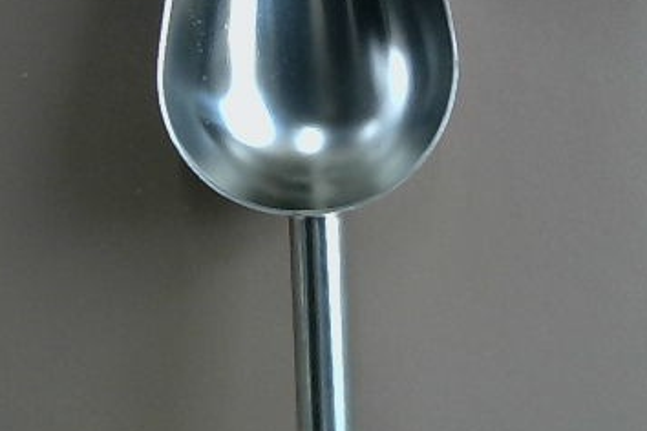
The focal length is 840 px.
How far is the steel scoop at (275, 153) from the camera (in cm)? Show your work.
Physical span ≈ 8.0 cm
Endpoints: (171, 140), (416, 171)
Span in the image = √((416 − 171)² + (171 − 140)²) = 247 px
Depth = focal length × physical span ÷ span in the image = 840 × 8.0 ÷ 247 = 27.2 cm
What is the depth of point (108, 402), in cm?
31.8
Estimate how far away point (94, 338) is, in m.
0.317
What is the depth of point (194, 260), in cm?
31.4
